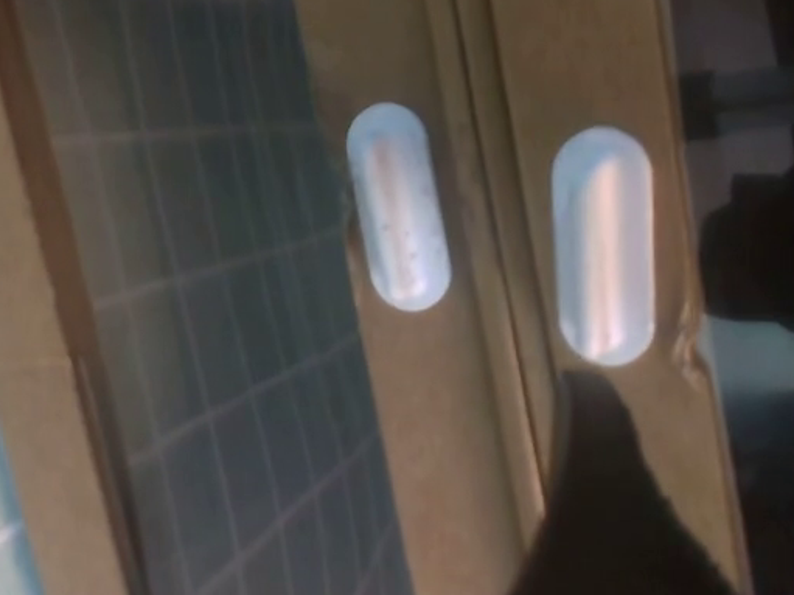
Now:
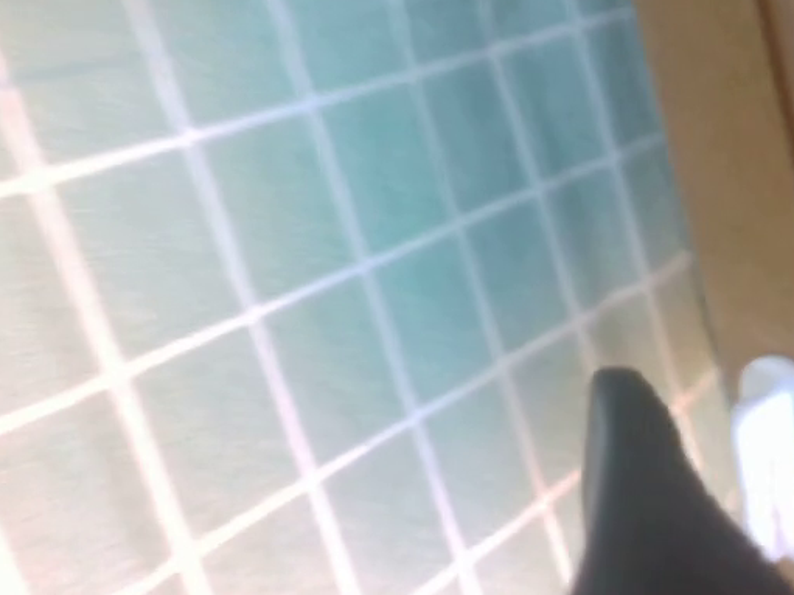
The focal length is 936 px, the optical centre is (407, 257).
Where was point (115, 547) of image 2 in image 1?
out of view
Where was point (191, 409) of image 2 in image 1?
out of view
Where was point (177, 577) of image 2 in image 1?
out of view
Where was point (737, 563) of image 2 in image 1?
on the gripper
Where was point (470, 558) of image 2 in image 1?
out of view
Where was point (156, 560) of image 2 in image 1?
out of view
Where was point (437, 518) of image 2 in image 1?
out of view
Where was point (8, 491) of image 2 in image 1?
out of view
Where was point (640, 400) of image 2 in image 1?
on the gripper
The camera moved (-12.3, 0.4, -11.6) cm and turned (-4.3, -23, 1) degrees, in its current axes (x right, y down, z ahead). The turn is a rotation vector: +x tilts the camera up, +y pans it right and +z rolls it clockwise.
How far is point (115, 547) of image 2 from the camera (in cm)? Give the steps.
Same point in image 1: out of view, so can't triangulate
Depth by eye ≈ 22.9 cm
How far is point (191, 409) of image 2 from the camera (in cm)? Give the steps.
Same point in image 1: out of view, so can't triangulate
Depth by eye ≈ 24.4 cm
